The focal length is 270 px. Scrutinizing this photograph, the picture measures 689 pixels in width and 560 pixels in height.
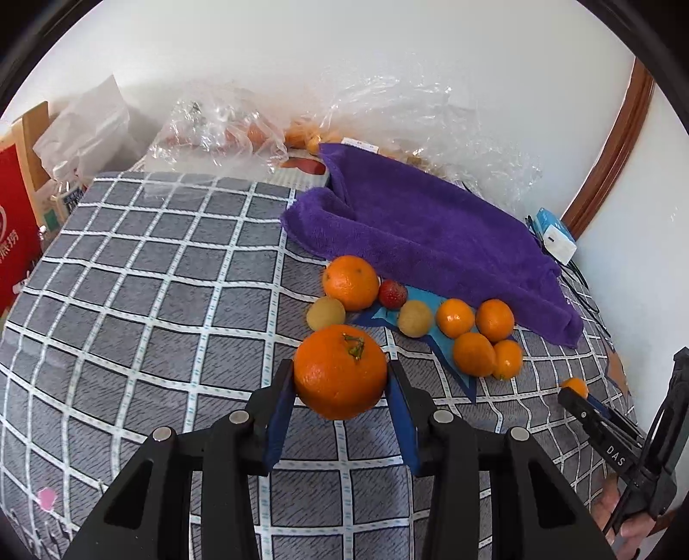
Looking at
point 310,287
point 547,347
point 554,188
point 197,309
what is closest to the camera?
point 197,309

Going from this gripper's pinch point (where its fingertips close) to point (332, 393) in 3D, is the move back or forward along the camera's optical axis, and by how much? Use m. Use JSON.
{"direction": "back", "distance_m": 0.034}

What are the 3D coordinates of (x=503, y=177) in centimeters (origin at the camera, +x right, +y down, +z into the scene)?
(30.8, -23.1, 39.5)

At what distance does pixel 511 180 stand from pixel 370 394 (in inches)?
19.93

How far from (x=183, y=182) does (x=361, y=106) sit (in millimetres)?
299

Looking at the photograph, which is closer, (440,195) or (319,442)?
(319,442)

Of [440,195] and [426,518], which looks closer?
[426,518]

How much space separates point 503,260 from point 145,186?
0.440 metres

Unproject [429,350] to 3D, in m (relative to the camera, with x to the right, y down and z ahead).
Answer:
(0.068, 0.039, 0.193)

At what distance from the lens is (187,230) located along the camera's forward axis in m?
0.197

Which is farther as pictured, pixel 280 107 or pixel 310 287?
pixel 280 107

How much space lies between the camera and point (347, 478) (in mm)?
118

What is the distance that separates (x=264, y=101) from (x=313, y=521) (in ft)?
1.790

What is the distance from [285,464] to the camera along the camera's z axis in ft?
0.377

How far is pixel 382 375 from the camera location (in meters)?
0.105

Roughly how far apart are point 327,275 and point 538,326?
0.245 meters

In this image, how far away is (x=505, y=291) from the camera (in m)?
0.220

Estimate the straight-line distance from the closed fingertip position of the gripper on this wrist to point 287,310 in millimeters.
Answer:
64

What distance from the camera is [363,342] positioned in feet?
0.356

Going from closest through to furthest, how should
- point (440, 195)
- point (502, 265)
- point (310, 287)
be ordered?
1. point (310, 287)
2. point (502, 265)
3. point (440, 195)

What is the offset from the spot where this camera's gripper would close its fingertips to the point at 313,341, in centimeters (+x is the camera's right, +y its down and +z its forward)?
(-1.1, -1.7, -2.2)

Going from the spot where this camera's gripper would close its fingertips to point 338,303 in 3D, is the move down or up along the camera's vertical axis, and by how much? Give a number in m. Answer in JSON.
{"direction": "up", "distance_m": 0.032}

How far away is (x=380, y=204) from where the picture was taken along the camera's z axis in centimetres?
29.8

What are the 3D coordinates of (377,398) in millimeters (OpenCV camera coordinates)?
(15, 41, 104)

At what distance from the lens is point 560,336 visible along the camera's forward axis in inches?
9.48

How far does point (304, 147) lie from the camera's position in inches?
14.57

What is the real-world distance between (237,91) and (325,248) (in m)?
0.285
